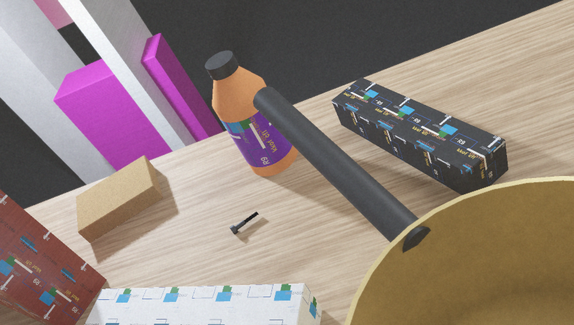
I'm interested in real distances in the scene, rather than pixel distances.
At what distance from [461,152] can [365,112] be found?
114 mm

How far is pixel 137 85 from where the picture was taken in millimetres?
1622

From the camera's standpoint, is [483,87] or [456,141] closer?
[456,141]

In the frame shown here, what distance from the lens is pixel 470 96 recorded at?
1.597 ft

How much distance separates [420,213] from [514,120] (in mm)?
132

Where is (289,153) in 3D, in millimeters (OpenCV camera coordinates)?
(3, -10, 514)

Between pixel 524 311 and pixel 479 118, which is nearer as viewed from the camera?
pixel 524 311

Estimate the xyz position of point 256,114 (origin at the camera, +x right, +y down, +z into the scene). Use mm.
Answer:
(-31, -47, 468)

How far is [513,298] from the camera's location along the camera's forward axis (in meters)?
0.326

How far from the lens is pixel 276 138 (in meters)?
0.494

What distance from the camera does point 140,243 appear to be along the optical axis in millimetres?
526

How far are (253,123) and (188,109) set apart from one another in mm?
1412

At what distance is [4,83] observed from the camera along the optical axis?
2.033 meters

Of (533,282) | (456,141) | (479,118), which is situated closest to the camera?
(533,282)

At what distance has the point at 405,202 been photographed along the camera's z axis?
42.5cm

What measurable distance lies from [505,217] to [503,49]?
0.309 metres

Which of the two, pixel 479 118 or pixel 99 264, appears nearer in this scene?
pixel 479 118

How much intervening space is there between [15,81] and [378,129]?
203.9 centimetres

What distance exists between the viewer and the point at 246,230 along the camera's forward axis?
1.563 ft

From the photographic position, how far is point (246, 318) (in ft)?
1.159

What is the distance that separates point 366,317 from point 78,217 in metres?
0.429

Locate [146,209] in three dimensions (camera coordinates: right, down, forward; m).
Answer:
(-0.168, 0.056, 0.565)

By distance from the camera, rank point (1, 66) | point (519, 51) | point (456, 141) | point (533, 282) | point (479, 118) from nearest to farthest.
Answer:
point (533, 282)
point (456, 141)
point (479, 118)
point (519, 51)
point (1, 66)
